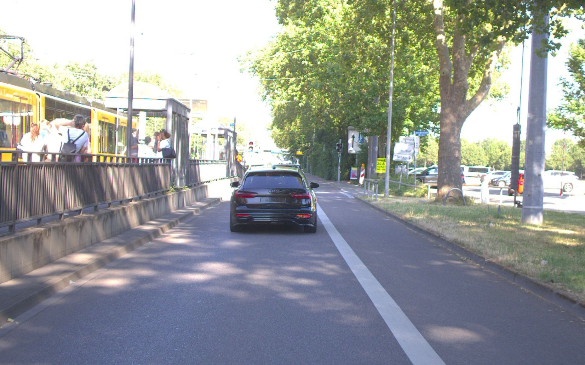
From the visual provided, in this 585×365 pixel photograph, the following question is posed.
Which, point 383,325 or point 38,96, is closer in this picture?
point 383,325

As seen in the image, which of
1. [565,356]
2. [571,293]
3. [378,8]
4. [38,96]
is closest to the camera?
[565,356]

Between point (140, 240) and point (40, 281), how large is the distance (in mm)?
6381

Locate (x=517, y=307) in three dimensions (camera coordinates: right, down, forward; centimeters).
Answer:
(239, 132, 1147)

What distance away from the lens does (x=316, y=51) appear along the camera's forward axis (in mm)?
74033

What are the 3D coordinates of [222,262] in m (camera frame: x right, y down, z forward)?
(-1.06, 1.19, 16.20)

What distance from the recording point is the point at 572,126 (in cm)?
6148

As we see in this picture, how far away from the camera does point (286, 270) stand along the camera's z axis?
1497 centimetres

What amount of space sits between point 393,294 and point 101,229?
21.2 feet

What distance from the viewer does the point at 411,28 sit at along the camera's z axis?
1899 inches

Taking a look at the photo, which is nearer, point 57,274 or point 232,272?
point 57,274

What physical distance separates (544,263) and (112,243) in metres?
6.78

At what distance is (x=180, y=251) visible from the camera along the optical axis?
17.9 meters

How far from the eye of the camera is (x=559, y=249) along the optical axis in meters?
17.8

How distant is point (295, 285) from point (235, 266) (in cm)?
251

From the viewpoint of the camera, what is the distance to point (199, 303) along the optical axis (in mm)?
11459

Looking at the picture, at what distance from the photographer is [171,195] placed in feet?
88.1

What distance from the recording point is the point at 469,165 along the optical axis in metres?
39.6

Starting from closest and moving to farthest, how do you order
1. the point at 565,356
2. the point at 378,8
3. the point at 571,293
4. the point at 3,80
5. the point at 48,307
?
the point at 565,356
the point at 48,307
the point at 571,293
the point at 3,80
the point at 378,8

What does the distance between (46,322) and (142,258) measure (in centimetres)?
643

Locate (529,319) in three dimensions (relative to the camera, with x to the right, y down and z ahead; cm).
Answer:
(233, 134, 1063)

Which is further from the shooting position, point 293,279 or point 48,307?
point 293,279

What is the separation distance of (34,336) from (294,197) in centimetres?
1267
